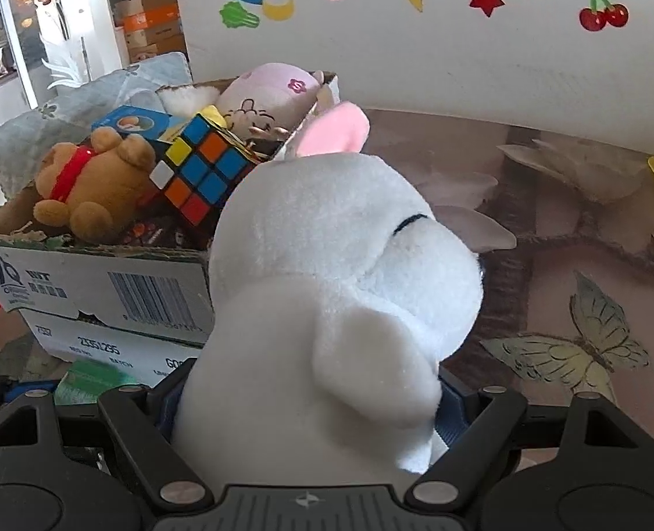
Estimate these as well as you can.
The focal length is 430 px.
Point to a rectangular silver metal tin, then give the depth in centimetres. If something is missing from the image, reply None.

None

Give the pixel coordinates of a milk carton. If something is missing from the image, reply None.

None

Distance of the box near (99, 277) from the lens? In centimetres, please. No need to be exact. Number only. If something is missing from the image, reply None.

22

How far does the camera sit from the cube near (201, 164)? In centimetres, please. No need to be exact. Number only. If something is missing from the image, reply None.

24

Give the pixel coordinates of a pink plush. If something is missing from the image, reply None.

(268, 95)

